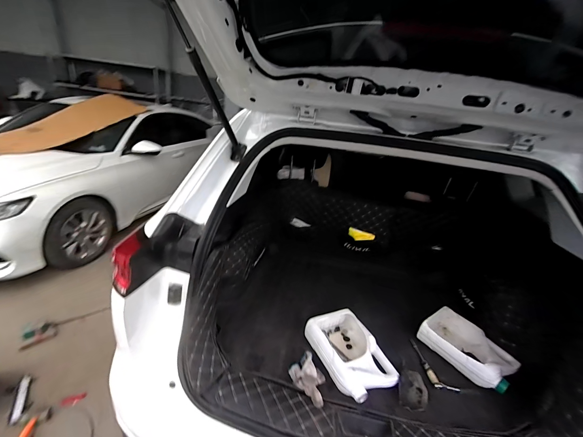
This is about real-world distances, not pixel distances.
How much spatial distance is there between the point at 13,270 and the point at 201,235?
2121mm

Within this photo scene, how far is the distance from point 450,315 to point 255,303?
854mm

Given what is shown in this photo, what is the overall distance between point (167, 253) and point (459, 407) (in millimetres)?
1032

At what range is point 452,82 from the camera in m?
0.703

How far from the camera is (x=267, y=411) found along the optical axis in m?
0.754

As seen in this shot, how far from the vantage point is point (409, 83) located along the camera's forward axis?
75.1cm

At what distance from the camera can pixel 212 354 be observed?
2.751 ft

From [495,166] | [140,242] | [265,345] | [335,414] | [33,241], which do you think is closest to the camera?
[140,242]

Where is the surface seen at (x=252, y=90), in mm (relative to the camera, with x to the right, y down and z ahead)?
(-120, -393, 824)

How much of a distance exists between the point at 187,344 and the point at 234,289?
15.05 inches

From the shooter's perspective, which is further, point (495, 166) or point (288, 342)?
point (288, 342)

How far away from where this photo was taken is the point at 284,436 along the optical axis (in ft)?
2.354

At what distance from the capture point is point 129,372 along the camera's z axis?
2.599 feet

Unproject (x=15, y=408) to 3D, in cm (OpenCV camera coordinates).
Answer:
(-136.4, 94.1, 133.2)

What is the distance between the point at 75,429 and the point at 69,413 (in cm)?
10.1

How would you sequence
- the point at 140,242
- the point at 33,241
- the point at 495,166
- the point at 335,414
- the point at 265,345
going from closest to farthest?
1. the point at 140,242
2. the point at 335,414
3. the point at 495,166
4. the point at 265,345
5. the point at 33,241

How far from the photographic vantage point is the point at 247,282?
122.2 cm

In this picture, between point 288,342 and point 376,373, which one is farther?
point 288,342

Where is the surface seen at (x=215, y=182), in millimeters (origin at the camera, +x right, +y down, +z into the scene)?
(-250, -117, 881)

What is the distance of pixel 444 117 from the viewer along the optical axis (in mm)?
817

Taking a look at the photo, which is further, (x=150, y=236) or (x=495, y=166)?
(x=495, y=166)

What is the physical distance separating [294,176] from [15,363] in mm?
1950

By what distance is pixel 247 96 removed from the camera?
848 millimetres
